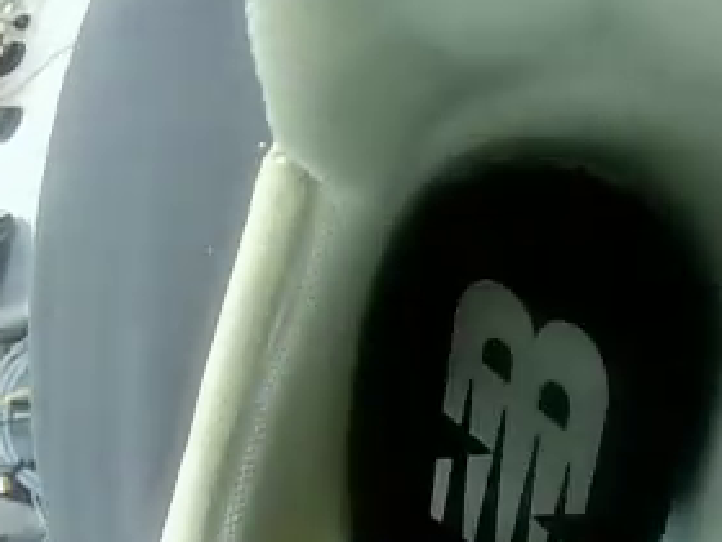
sensor-to-surface at column 509, row 512 distance (millimeters) ... 91
farther item, the surface at column 83, row 540 vs the surface at column 517, row 540 ... surface at column 83, row 540
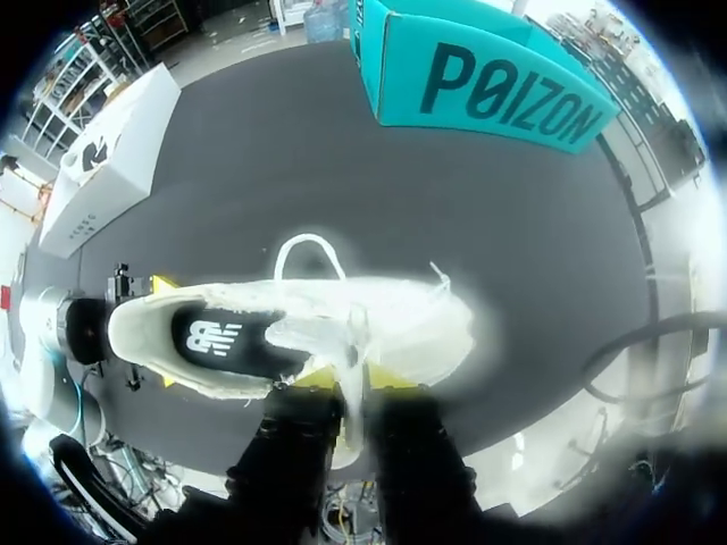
sensor-to-black insole at column 228, row 342 distance (millimeters) ... 179
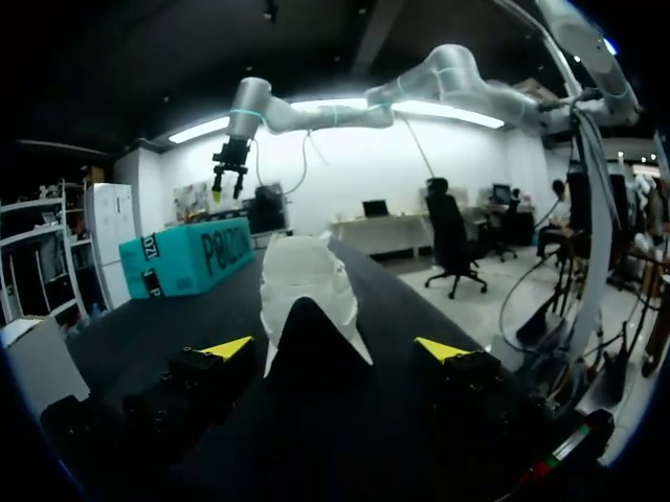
sensor-to-shoe at column 305, row 340 distance (millimeters) ... 142
